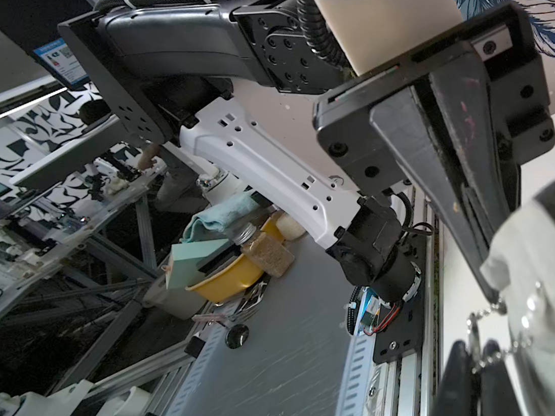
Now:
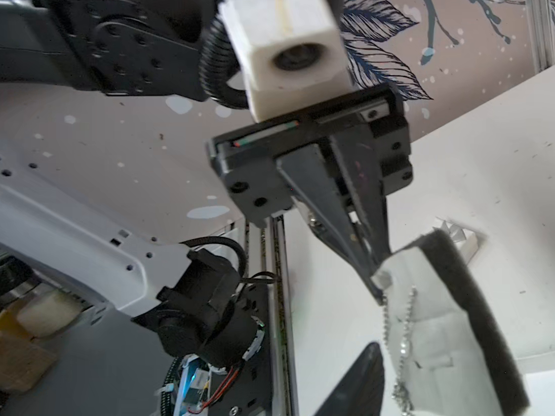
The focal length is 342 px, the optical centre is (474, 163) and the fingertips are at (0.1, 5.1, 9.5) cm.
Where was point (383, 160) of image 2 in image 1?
[511, 116]
